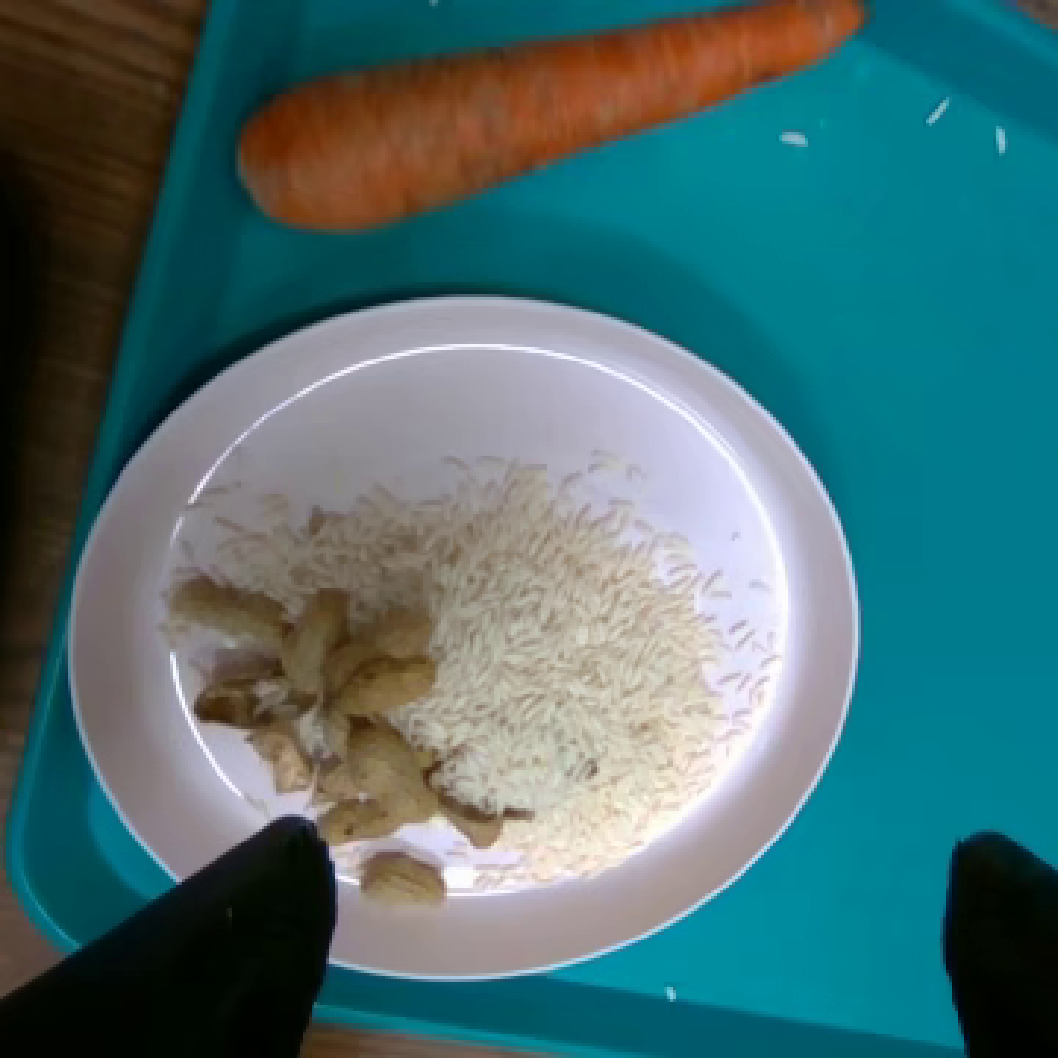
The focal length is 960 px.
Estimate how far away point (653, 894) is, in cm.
27.1
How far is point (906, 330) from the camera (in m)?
0.236
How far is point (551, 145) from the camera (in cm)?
18.3
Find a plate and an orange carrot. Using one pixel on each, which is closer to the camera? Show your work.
Plate: pixel (421, 395), depth ≈ 21.2 cm
Orange carrot: pixel (383, 142), depth ≈ 17.1 cm
Depths: 17.1 < 21.2
Closer to the camera: orange carrot
